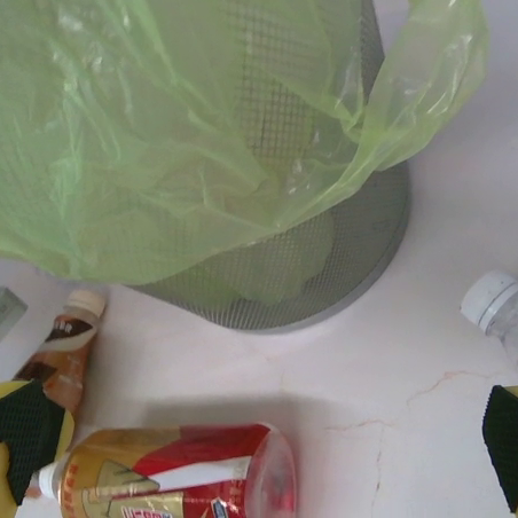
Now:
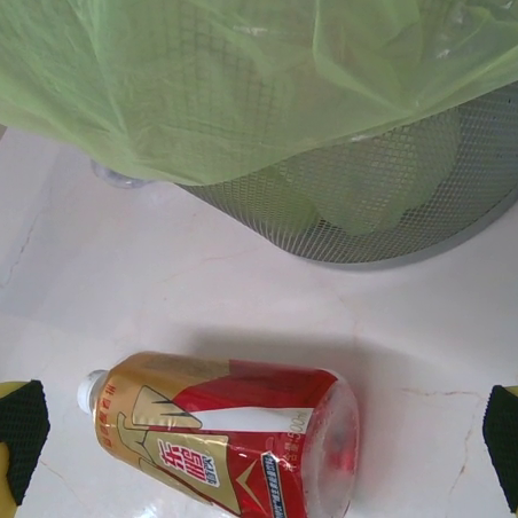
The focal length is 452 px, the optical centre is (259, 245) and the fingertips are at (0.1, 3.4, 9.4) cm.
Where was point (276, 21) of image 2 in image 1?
[180, 191]
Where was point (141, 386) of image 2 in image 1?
[102, 461]
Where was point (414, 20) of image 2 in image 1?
[265, 178]
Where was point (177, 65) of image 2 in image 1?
[117, 218]
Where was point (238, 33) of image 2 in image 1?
[157, 198]
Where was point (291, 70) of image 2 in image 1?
[195, 212]
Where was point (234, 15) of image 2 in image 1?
[153, 190]
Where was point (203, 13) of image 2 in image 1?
[133, 191]
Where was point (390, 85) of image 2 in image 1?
[259, 215]
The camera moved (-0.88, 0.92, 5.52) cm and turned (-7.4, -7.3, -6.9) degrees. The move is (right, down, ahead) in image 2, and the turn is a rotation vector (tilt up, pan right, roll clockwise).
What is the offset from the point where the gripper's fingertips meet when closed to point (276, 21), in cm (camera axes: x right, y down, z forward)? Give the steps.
Match in image 1: (180, 191)
Lens distortion: small
Without the rotation = (180, 191) rotated by (7.4, 7.3, 6.9) degrees = (248, 126)
Disparity in y = 126 - 21 = 105 px
Pixels from centre = 126 - 245 = -119 px
Depth = (focal length × move down - pixels from centre × move ahead) / disparity = (452 × 0.92 - (-119) × 5.52) / 105 = (415.84 - (-656.88)) / 105 = 1072.72 / 105 = 10.2 cm
Right of the camera = (x - centre x) × depth / focal length = (276 - 259) × 10.2 / 452 = 0.4 cm
Down from the camera = (y - centre y) × depth / focal length = (21 - 245) × 10.2 / 452 = -5.1 cm
From the fingertips = (right, down, depth) - fingertips = (0.4, -5.1, 10.2) - (0.1, 3.4, 9.4) = (0.3, -8.5, 0.8) cm
Between the fingers? no
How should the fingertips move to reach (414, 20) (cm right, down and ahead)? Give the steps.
Match in image 1: (265, 178)
Lens distortion: small
Without the rotation = (265, 178) rotated by (7.4, 7.3, 6.9) degrees = (336, 121)
Disparity in y = 121 - 20 = 101 px
Pixels from centre = 121 - 245 = -124 px
Depth = (focal length × move down - pixels from centre × move ahead) / disparity = (452 × 0.92 - (-124) × 5.52) / 101 = (415.84 - (-684.48)) / 101 = 1100.32 / 101 = 10.9 cm
Right of the camera = (x - centre x) × depth / focal length = (414 - 259) × 10.9 / 452 = 3.7 cm
Down from the camera = (y - centre y) × depth / focal length = (20 - 245) × 10.9 / 452 = -5.4 cm
From the fingertips = (right, down, depth) - fingertips = (3.7, -5.4, 10.9) - (0.1, 3.4, 9.4) = (3.6, -8.8, 1.5) cm
Between the fingers? no
